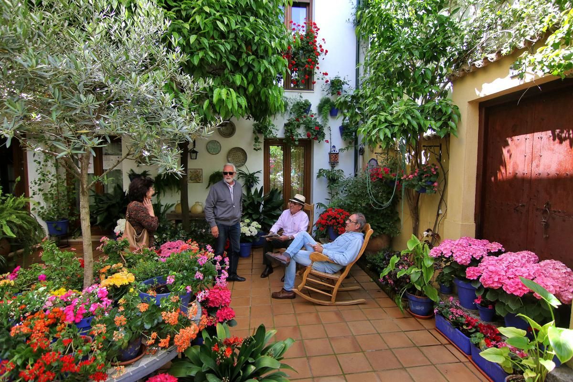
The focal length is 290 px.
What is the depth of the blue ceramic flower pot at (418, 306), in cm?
302.1
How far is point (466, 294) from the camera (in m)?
2.695
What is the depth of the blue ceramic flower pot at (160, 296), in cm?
193.6
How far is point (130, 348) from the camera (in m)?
1.497
